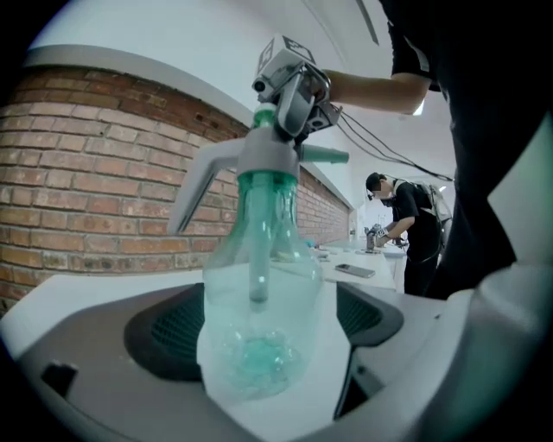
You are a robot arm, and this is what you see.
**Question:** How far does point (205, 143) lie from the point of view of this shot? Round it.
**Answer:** 0.46 m.

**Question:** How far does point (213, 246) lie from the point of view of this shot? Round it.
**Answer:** 0.50 m.

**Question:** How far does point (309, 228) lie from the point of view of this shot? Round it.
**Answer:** 1.18 m.

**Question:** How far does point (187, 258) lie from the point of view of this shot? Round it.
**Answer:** 0.42 m.

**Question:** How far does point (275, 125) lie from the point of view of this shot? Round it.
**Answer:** 0.11 m.

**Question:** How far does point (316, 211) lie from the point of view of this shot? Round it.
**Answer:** 1.30 m.

